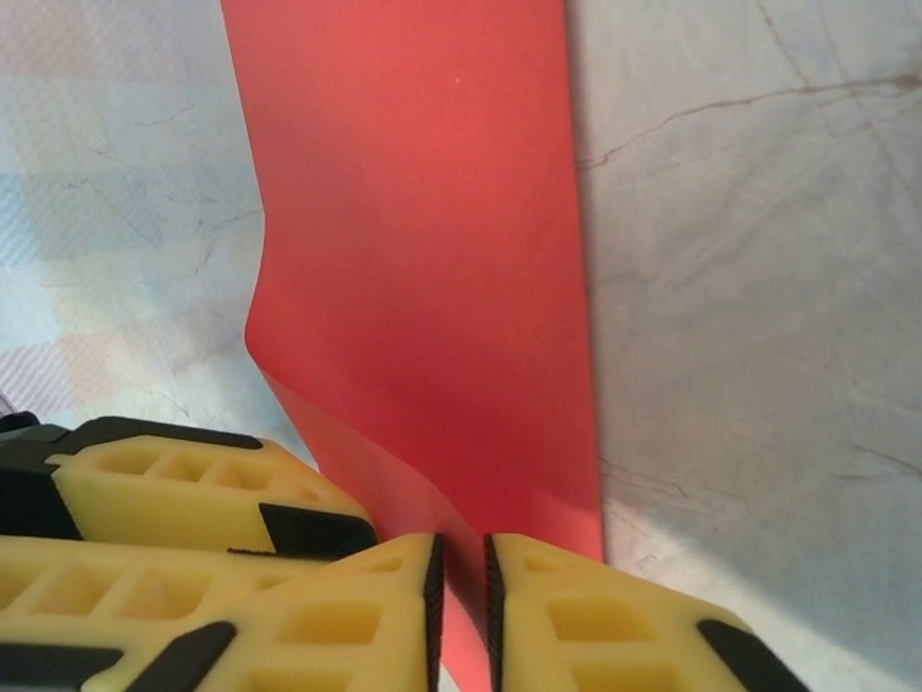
[request] How much further along its pointing direction must the tool tip go to reach the level of the red sheet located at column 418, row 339? (in cm) Answer in JSON.
[reply] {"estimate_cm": 4.0}
[request] What lateral correction lines the TCP up with the red sheet? (in cm) Answer in JSON. Positive means right.
[reply] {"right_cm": -0.9}
[request] In the camera on the hand, the red sheet is how much up or down from the gripper center line? (in cm) Answer in JSON. Count up as positive.
[reply] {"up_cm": 2.1}
